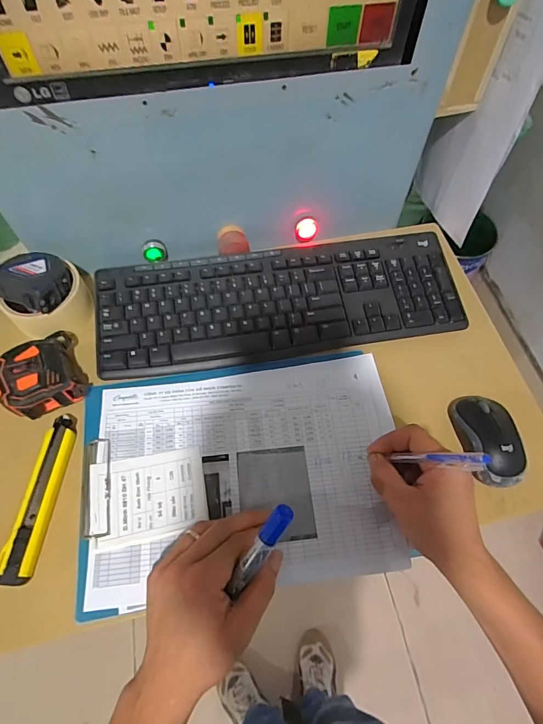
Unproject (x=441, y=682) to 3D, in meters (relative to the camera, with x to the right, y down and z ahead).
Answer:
(0.502, 0.948, 1.188)

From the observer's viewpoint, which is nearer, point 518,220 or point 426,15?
point 426,15

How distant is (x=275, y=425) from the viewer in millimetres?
434

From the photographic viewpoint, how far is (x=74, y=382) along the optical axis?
16.42 inches

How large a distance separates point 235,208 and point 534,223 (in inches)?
54.74

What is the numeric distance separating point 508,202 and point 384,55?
1410 mm

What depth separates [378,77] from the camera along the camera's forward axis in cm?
39.1

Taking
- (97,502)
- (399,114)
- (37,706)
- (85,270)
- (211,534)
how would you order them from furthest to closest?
(37,706), (85,270), (399,114), (97,502), (211,534)

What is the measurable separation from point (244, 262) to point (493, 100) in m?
0.331

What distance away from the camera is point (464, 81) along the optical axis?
0.438 metres

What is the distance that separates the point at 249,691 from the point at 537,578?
102.3 centimetres

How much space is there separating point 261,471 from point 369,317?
0.220 m

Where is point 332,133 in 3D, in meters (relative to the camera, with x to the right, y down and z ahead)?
(0.065, -0.247, 0.434)

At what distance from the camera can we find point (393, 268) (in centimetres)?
50.4

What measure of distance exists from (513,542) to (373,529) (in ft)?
4.533

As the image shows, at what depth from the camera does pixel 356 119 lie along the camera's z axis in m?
0.424

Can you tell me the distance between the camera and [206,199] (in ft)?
1.580

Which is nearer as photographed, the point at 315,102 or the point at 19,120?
the point at 19,120

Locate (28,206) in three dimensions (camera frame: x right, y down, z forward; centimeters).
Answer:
(-26.1, -16.7, 43.1)

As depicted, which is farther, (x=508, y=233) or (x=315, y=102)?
(x=508, y=233)

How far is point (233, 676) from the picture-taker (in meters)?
1.167

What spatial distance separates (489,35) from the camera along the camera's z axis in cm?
40.3

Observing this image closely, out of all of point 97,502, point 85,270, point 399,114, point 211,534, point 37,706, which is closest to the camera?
point 211,534
